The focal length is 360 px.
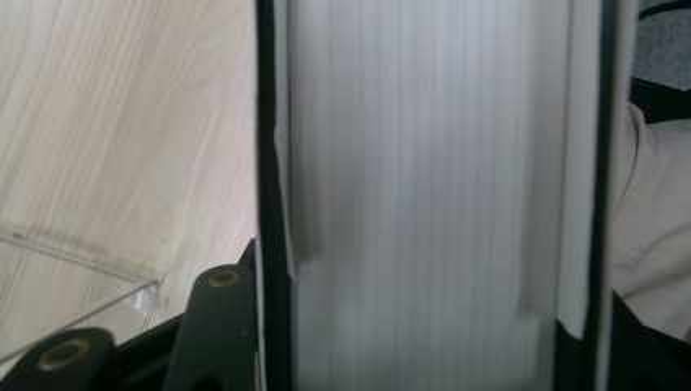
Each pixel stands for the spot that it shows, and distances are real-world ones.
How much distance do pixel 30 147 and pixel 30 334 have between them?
0.437 feet

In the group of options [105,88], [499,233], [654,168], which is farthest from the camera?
[654,168]

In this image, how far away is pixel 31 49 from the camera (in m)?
0.245

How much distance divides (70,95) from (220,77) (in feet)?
0.348

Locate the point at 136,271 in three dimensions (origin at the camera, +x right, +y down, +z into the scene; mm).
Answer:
(-149, 54, 250)

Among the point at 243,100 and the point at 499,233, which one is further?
the point at 243,100

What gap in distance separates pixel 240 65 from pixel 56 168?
15.0 cm

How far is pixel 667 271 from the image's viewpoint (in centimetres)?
30.1

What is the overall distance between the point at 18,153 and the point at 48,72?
2.41 inches

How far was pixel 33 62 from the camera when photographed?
9.67 inches

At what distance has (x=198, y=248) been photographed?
250mm

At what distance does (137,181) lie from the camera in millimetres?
248

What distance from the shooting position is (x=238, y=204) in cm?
24.9

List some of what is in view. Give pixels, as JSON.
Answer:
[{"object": "page block", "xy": [424, 196]}]

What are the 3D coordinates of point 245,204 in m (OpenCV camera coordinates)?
(-0.071, 0.006, 0.249)

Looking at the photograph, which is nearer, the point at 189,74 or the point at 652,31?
the point at 189,74

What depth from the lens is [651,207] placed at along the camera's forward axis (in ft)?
1.007

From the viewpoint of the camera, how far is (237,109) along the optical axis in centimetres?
24.8
